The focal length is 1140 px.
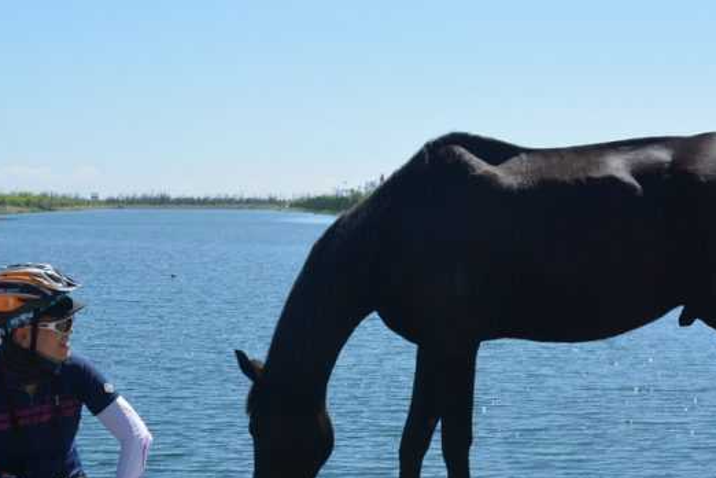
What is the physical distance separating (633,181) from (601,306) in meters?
0.77

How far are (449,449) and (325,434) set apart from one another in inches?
29.9

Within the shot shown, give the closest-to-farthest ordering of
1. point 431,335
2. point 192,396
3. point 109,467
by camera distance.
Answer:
point 431,335 < point 109,467 < point 192,396

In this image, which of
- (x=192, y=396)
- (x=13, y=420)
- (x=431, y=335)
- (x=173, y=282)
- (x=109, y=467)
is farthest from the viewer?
(x=173, y=282)

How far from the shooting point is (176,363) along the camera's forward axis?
739 inches

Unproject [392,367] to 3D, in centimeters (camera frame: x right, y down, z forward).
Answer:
(58, 211, 1860)

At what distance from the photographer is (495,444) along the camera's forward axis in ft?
42.1

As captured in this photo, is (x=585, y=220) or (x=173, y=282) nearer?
(x=585, y=220)

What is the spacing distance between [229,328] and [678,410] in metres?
11.5

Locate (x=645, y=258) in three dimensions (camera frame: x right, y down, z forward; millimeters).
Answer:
(1701, 121, 6767)

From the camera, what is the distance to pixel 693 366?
780 inches

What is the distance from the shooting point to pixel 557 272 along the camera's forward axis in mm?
6732

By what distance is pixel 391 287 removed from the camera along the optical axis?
687cm

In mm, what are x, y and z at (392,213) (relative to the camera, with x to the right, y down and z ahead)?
(208, -149, 6819)

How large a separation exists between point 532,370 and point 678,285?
11.8m

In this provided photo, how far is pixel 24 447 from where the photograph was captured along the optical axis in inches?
174

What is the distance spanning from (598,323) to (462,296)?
3.10ft

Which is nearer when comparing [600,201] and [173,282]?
[600,201]

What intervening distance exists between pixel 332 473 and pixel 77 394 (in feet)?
23.0

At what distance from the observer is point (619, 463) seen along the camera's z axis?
12.1 meters

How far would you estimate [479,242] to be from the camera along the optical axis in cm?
665

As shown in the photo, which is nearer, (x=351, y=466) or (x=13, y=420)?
(x=13, y=420)

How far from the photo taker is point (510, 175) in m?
6.82
